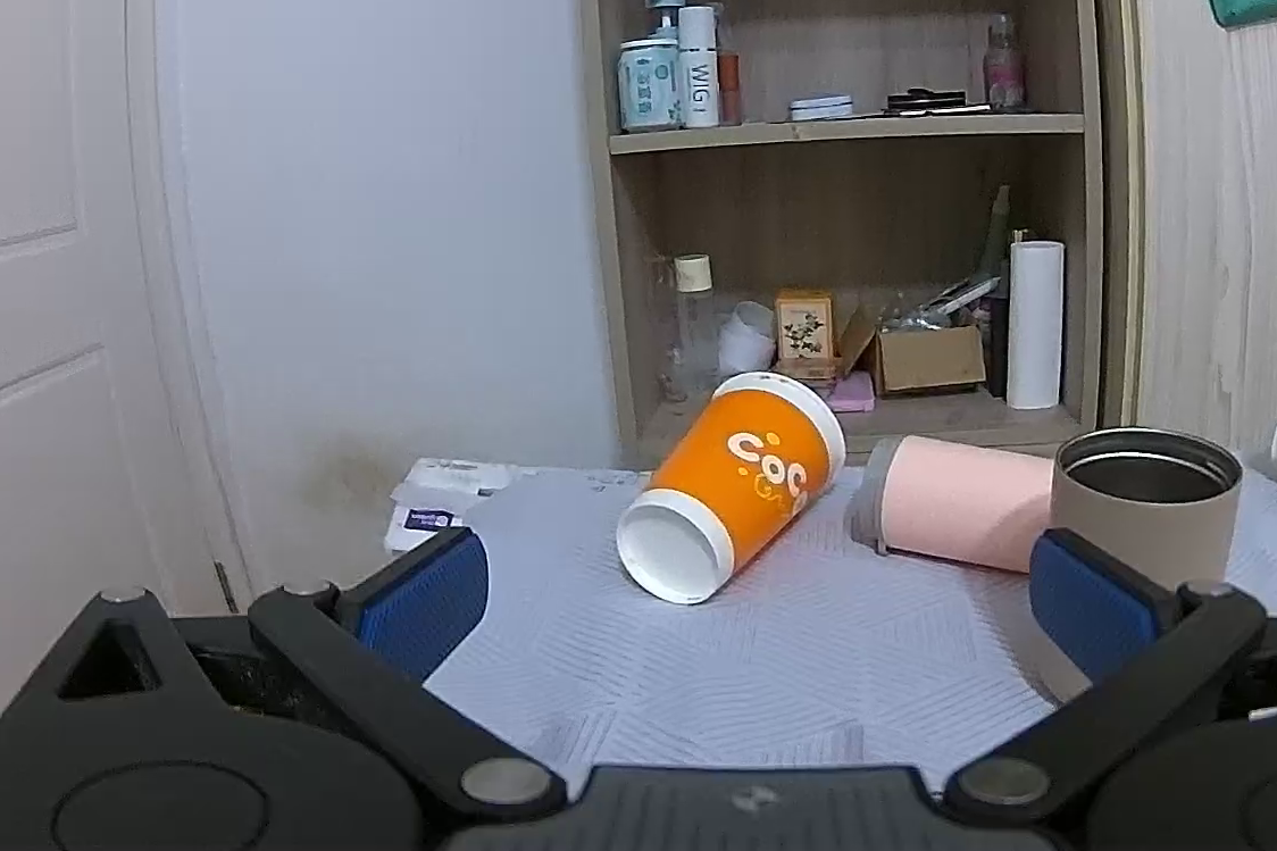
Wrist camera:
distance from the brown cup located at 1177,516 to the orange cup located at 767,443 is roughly 23.5 centimetres
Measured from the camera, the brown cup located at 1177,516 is 26.4 centimetres away.
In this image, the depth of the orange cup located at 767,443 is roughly 45.4 centimetres.
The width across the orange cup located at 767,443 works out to 7.1 centimetres.
